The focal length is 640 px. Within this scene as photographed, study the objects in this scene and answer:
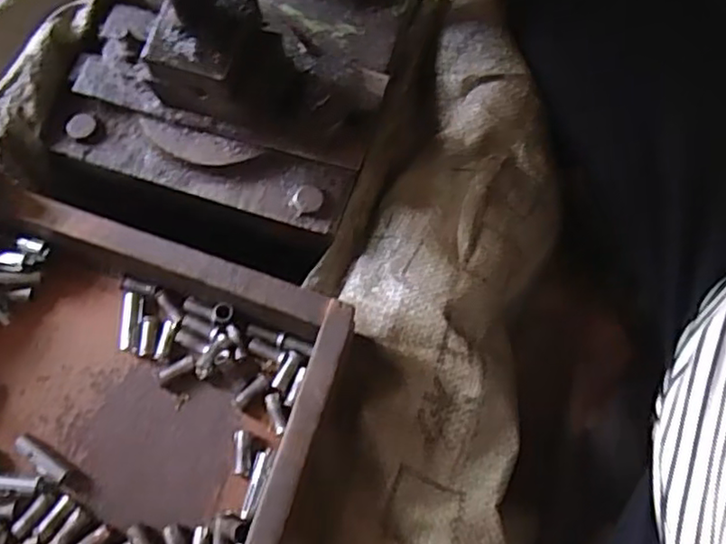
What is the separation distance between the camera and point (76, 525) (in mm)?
385

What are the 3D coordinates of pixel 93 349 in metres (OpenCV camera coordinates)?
(-0.175, 0.049, 0.421)

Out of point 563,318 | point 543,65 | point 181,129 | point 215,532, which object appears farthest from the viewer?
point 563,318

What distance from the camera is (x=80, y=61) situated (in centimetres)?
42.9

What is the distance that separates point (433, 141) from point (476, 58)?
0.070m

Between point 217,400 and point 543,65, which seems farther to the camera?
point 543,65

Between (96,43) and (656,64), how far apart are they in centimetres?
42.3

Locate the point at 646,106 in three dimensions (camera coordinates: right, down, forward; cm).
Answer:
(22.8, -13.4, 51.1)

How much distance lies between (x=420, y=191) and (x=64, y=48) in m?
0.266

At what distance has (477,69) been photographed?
0.466 meters

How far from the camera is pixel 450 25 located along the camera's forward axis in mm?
471

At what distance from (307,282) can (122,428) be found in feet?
0.490

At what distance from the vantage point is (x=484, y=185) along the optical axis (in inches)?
17.80

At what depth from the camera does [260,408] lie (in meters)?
0.415

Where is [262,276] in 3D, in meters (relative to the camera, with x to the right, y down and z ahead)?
(-0.061, 0.002, 0.389)

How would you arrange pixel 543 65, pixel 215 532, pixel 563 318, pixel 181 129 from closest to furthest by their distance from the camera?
pixel 215 532 < pixel 181 129 < pixel 543 65 < pixel 563 318

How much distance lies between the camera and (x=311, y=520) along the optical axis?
15.70 inches

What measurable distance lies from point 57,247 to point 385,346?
22.8cm

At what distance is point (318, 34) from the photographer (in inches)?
17.90

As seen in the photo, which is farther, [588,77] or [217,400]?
[588,77]

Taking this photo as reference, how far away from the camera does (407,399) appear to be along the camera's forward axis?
0.418m

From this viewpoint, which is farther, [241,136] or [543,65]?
[543,65]

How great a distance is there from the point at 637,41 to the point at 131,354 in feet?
1.418
